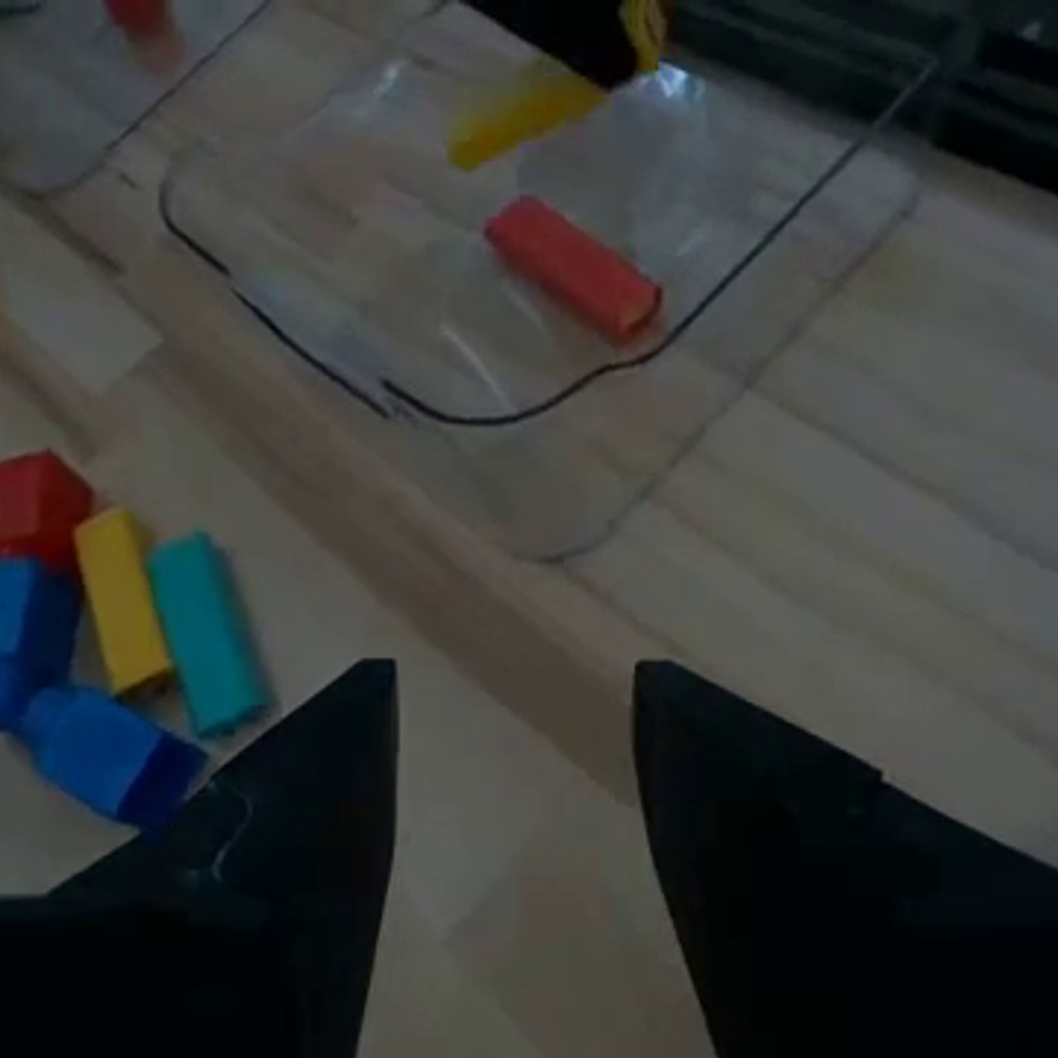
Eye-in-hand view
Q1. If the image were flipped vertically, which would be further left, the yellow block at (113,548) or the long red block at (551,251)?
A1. the yellow block

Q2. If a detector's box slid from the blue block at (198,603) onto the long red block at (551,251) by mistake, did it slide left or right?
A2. right

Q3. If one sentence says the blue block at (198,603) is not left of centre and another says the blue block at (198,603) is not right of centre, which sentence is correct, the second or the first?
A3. the second

